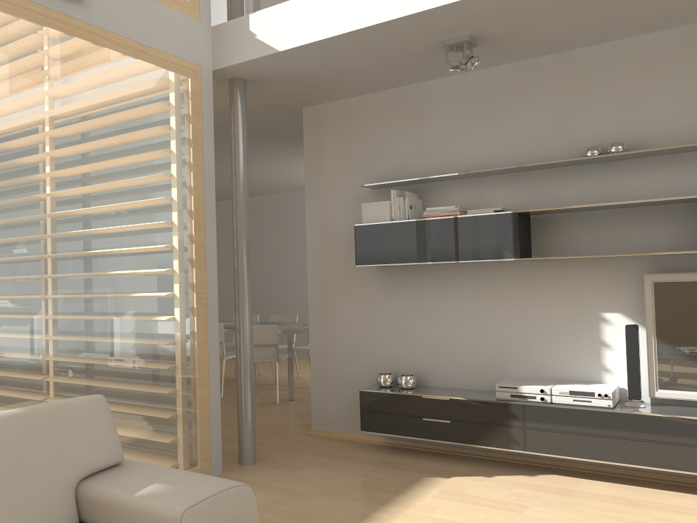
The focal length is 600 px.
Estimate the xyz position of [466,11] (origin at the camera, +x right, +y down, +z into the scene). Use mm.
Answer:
(644, -1360, 3291)

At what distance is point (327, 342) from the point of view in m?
4.89

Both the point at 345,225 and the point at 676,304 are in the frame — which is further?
the point at 345,225

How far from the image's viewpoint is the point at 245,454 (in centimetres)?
416

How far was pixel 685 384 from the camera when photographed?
348 centimetres

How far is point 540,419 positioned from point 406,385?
3.22 feet

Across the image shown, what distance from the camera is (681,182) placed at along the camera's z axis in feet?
11.7

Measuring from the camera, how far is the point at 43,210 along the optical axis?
9.94 feet

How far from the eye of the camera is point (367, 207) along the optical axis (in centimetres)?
438

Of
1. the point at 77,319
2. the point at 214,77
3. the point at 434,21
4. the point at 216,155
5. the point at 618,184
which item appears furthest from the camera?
the point at 216,155

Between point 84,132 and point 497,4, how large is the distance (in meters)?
2.31

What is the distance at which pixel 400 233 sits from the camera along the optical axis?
422cm

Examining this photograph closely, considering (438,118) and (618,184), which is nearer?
(618,184)

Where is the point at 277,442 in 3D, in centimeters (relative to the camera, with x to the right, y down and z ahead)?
(-56, 142, 474)

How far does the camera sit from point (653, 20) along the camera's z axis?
349cm

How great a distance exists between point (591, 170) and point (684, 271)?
0.82 meters

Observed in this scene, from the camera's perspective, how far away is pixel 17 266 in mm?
2904

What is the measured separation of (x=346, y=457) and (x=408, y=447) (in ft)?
1.62

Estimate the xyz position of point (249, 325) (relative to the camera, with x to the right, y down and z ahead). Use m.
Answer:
(-0.69, 0.44, 4.21)

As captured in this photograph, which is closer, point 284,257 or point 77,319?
point 77,319

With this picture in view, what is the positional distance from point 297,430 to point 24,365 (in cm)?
261

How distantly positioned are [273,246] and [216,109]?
513 cm

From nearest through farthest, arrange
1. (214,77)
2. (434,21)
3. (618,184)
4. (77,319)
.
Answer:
(77,319) < (434,21) < (618,184) < (214,77)
